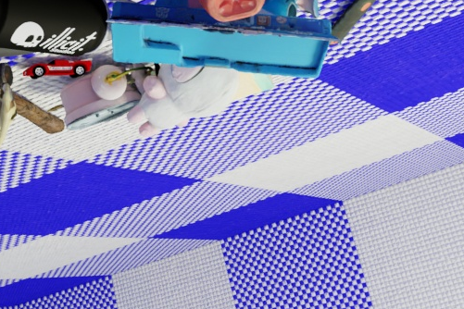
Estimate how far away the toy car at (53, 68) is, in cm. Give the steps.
Opposite edges: (24, 70), (92, 67)
Actual size ≈ 9.1 cm
Size in the image = √((92 − 24)² + (70 − 67)²) = 68 px
Focal length ≈ 850 px
Distance = focal length × actual size ÷ size in the image = 850 × 9.1 ÷ 68 = 113.8 cm
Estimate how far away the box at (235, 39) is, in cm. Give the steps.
Opposite edges: (109, 30), (328, 50)
Actual size ≈ 24.0 cm
Size in the image = √((328 − 109)² + (50 − 30)²) = 220 px
Distance = focal length × actual size ÷ size in the image = 850 × 24.0 ÷ 220 = 92.7 cm
